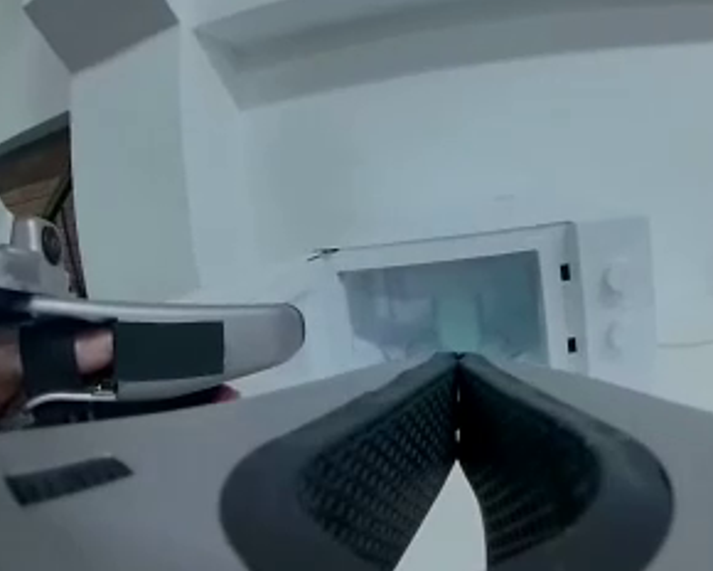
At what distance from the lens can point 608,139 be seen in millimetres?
567

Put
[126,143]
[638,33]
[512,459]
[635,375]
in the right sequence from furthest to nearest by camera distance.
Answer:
[126,143] → [638,33] → [635,375] → [512,459]

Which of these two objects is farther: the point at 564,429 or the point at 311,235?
the point at 311,235

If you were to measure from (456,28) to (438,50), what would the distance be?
0.06m

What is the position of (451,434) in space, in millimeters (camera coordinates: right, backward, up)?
(27, -114, -46)

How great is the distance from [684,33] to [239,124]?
1.02 meters

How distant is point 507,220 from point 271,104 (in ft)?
1.91

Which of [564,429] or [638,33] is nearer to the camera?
[564,429]

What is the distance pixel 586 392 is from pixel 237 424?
0.08 m

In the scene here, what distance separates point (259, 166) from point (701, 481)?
89.7cm

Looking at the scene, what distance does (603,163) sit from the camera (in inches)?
23.04

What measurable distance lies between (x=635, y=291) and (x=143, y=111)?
91.4 centimetres

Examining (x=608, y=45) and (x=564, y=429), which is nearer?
(x=564, y=429)

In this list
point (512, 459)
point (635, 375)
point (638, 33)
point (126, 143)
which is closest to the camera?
point (512, 459)

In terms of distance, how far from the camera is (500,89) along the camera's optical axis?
0.62 meters

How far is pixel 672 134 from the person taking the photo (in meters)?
0.52

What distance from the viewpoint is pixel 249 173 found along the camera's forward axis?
0.86 m

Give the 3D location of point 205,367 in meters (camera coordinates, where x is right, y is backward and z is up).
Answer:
(-0.048, -0.124, -0.027)

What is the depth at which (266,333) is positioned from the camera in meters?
0.13

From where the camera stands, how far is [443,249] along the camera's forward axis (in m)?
0.47

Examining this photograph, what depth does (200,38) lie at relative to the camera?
673 millimetres

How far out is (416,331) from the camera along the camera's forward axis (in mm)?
547

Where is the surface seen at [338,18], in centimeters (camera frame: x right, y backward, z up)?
(-7.1, -66.2, 54.4)
